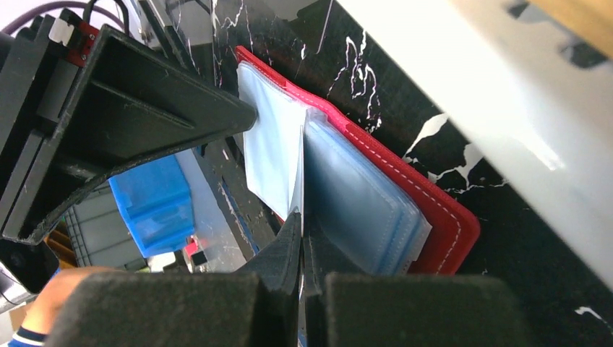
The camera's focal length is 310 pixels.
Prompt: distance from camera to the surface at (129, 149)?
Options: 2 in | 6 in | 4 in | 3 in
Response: 6 in

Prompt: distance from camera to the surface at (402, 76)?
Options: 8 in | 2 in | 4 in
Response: 4 in

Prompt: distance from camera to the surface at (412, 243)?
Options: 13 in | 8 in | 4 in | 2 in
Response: 4 in

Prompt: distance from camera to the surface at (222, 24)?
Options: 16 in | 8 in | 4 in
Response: 8 in

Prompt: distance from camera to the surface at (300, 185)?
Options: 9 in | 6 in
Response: 6 in

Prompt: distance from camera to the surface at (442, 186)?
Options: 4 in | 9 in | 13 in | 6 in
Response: 4 in

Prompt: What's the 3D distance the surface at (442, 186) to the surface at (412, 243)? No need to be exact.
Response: 1 in

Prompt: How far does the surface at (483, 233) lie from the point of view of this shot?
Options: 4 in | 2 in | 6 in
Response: 4 in

